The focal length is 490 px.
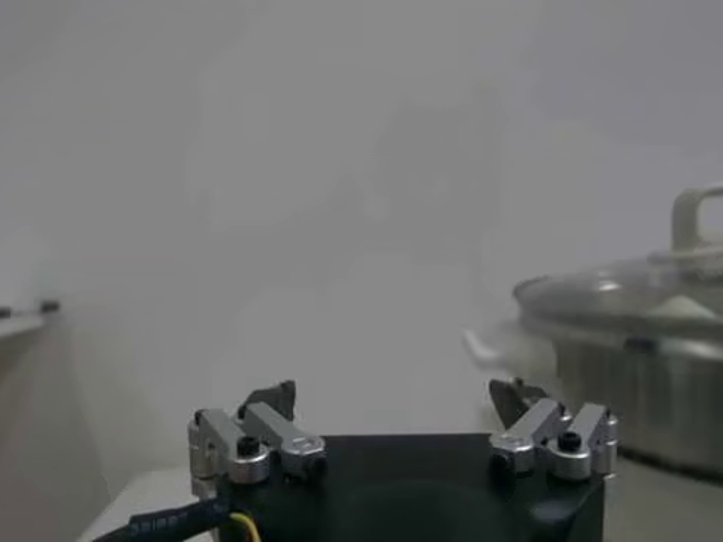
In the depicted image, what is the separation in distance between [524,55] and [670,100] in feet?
0.630

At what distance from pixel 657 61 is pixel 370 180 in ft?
1.253

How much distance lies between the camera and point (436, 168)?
0.596m

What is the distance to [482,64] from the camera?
1.919ft

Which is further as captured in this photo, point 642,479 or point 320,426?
point 320,426

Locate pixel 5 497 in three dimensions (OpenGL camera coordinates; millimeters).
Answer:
(-453, -287, -612)

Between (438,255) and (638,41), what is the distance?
35.6 centimetres

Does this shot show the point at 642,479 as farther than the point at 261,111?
No

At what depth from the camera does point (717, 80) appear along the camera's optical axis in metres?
0.590

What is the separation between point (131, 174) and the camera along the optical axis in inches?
23.56

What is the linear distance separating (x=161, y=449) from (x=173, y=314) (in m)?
0.174

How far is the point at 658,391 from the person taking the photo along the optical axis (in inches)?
8.50

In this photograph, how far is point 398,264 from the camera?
60.3 centimetres

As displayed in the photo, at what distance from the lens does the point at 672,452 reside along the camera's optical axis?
0.214 metres

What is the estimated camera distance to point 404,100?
591 mm

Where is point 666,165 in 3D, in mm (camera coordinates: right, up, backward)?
(382, 132, -597)

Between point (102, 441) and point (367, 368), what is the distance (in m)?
0.349

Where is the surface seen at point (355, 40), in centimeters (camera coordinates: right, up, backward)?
(-0.7, 27.8, -58.4)

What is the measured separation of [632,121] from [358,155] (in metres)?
0.342

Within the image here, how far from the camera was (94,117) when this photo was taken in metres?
0.595
